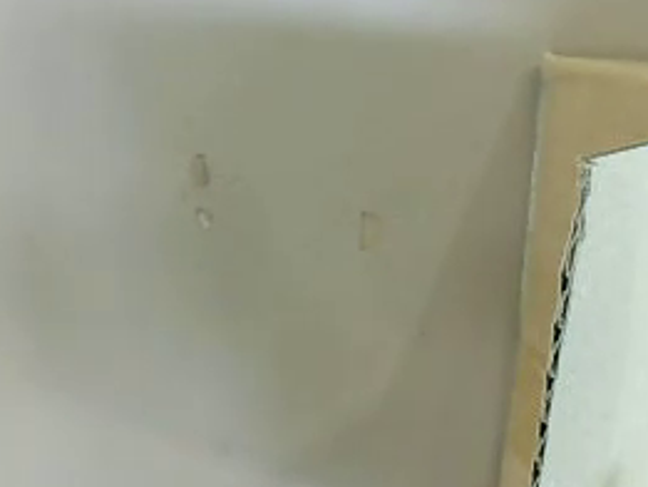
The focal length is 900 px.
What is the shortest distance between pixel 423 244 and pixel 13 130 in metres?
0.130

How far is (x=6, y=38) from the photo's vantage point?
22.6 centimetres

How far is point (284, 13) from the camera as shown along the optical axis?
0.824ft

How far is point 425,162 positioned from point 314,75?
0.150ft

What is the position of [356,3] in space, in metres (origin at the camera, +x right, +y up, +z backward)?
(0.010, 0.070, -0.259)

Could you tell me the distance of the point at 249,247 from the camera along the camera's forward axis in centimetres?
26.3

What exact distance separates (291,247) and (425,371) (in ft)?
0.214

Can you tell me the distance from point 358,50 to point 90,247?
0.317ft

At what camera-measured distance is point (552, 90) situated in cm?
26.5

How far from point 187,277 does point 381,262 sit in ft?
0.203

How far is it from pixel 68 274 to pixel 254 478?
91 mm

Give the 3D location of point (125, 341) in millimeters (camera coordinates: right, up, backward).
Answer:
(-57, -28, -255)

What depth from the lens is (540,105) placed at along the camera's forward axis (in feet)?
0.906

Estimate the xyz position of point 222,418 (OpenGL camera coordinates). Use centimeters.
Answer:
(-3.1, -5.4, -27.2)

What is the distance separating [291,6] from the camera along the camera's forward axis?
0.252m

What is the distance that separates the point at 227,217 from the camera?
25.8 centimetres

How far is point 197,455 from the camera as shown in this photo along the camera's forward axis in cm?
27.2

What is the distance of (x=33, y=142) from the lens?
234 mm
